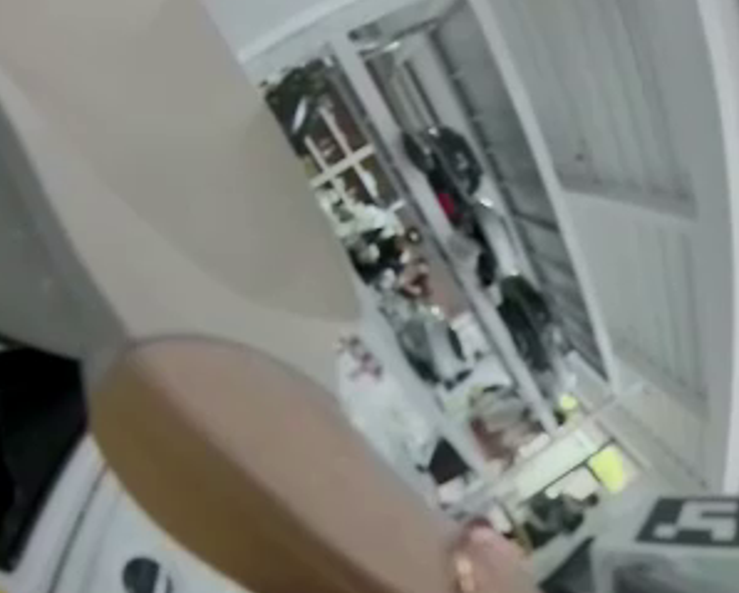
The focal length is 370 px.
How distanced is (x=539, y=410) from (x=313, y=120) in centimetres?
155.9

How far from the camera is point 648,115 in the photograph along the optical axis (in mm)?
1685

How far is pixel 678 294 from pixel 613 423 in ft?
10.86

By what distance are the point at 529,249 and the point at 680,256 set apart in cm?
118.5

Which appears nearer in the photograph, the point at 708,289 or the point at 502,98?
the point at 502,98

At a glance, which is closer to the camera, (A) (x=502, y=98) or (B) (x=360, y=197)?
(A) (x=502, y=98)

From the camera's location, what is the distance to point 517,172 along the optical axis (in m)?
1.46

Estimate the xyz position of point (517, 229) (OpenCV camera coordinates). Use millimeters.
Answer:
(705, -360, 1798)

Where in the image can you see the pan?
(6, 83)

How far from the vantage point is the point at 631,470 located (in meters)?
3.88

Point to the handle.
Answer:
(353, 579)

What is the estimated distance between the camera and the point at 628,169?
2.10 m

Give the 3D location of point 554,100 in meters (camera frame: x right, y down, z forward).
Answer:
(1.245, -1.563, 2.557)

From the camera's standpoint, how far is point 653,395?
327.6cm

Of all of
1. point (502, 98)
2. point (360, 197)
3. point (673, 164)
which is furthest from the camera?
point (360, 197)

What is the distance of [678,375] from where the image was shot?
254.0cm

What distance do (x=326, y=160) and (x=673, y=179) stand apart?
4.91 metres

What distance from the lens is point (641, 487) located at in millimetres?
3524

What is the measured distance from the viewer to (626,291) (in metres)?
2.89
